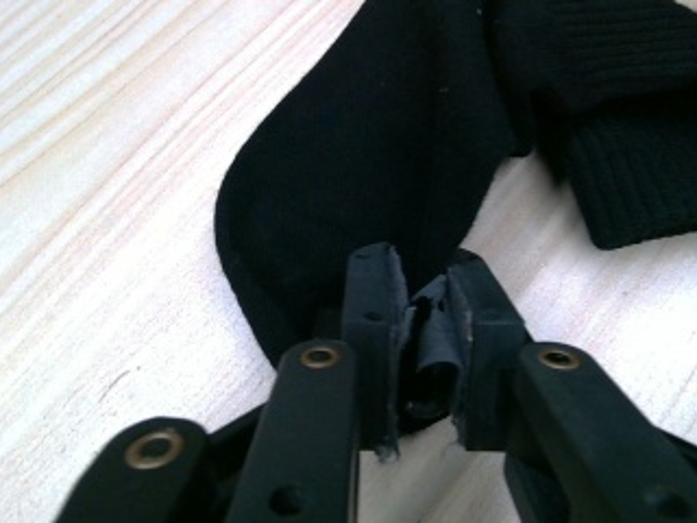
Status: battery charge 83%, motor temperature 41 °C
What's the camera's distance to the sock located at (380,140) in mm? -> 115
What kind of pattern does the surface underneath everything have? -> Streaky wood grain
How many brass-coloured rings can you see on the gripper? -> Three
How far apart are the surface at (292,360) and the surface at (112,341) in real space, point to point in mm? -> 73
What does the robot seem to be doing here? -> Gripping a piece of black fabric
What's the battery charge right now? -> The battery charge is 83%.
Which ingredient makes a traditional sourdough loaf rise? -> A sourdough starter (wild yeast)
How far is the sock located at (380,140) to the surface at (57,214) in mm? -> 94
